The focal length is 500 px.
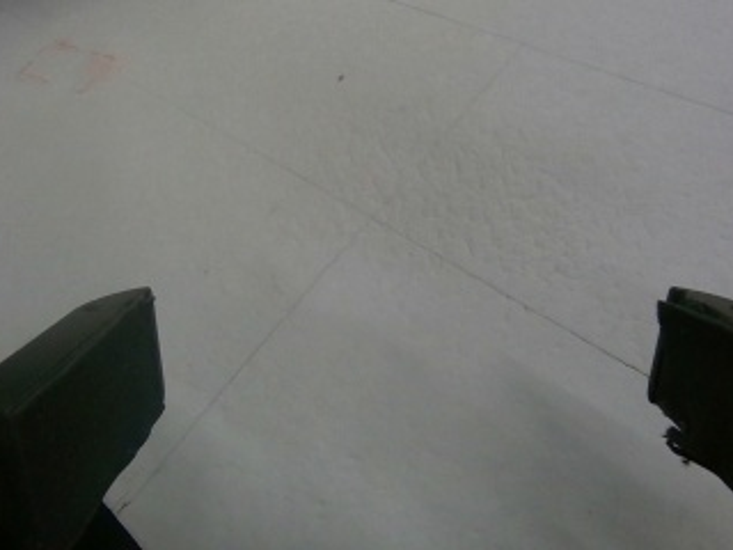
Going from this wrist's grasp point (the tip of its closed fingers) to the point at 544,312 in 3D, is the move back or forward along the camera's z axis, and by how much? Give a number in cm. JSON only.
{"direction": "forward", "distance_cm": 3.0}

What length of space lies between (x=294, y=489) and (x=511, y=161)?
122 mm

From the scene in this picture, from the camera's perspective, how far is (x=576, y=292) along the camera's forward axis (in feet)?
0.473

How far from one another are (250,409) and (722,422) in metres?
0.110

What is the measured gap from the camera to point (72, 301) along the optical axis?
0.545 feet

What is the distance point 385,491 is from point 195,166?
5.23 inches

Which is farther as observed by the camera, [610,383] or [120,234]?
[120,234]

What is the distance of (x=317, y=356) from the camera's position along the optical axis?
5.75 inches

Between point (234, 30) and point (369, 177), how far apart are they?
108mm

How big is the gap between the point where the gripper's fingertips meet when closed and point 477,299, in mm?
43

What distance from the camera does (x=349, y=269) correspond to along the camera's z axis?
0.516 ft

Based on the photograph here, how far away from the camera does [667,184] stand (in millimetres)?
156

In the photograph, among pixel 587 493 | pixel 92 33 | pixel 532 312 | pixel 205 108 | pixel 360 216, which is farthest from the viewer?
pixel 92 33

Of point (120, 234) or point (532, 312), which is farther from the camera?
point (120, 234)

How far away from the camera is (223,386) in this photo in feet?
0.478

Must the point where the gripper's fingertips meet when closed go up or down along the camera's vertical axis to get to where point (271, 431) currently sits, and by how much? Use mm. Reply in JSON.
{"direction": "down", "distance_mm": 37}

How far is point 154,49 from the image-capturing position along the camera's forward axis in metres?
0.223

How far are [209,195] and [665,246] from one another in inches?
5.88

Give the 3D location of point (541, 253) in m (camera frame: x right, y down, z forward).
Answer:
(0.053, -0.007, 0.151)

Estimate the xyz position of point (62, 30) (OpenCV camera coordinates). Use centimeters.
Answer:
(-14.9, -12.0, 24.1)

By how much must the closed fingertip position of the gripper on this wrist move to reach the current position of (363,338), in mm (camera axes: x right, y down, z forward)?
(-8, 12, 34)

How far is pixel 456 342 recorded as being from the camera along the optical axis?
5.60 inches

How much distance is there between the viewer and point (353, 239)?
0.162 m

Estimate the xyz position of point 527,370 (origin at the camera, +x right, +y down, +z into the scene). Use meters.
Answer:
(0.044, 0.026, 0.136)

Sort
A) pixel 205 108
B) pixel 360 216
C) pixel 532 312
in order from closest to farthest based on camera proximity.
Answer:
pixel 532 312
pixel 360 216
pixel 205 108

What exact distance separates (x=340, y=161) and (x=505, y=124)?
0.059 meters
